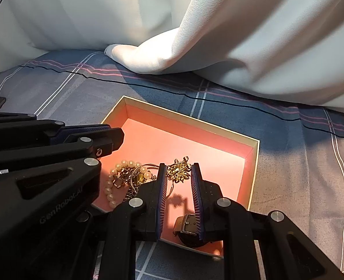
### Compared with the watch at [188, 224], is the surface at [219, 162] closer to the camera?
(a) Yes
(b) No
b

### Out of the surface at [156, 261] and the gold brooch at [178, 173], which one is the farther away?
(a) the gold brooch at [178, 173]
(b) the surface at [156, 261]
b

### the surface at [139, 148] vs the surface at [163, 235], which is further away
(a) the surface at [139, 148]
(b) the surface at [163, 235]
a

